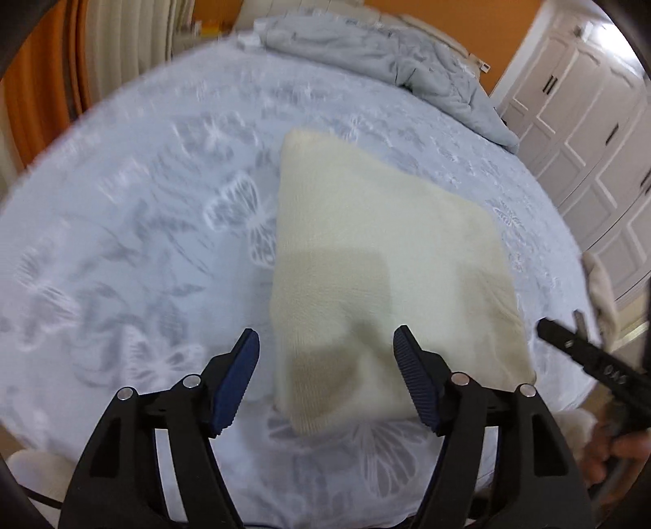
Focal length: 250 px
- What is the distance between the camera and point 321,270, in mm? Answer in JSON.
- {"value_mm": 146}
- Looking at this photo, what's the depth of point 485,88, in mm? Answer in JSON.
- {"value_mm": 1583}
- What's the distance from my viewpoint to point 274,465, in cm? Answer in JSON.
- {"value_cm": 12.4}
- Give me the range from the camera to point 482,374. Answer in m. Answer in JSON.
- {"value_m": 0.148}
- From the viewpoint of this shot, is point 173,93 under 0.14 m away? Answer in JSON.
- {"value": false}
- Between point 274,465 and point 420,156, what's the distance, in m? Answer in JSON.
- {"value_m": 0.520}
